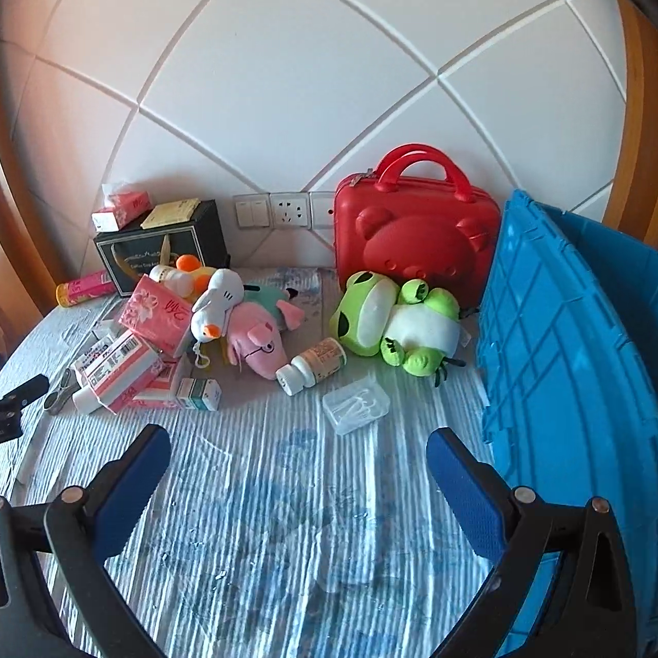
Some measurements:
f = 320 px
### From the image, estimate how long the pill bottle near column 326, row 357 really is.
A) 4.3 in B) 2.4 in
A)

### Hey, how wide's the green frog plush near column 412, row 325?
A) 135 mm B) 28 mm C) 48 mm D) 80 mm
A)

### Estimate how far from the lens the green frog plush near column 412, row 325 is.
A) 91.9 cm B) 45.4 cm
B)

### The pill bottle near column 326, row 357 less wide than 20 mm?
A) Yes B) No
B)

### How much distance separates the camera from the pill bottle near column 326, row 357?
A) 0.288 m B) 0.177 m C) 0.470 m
C)

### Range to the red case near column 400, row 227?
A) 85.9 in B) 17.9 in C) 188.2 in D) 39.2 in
B)

